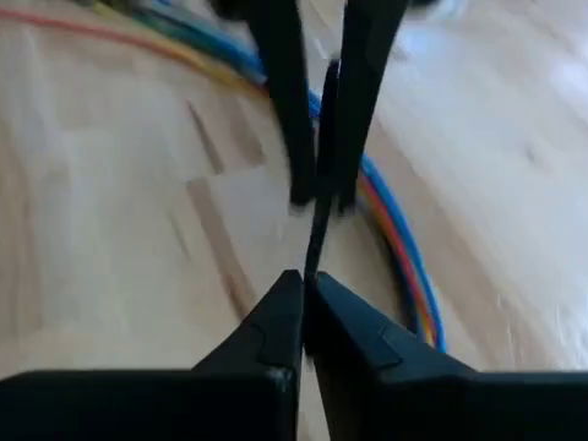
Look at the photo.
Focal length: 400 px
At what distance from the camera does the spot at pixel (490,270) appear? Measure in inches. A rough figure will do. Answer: Around 7 in.
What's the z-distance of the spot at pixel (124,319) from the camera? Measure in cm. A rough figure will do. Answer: Around 14 cm.
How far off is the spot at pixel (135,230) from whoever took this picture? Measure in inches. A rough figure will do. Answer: Around 6 in.
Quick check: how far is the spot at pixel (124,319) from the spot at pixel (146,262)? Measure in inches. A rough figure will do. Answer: Around 1 in.
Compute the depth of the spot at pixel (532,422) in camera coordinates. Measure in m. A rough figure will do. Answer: Around 0.04 m.
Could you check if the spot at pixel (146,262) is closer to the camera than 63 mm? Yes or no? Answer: No.
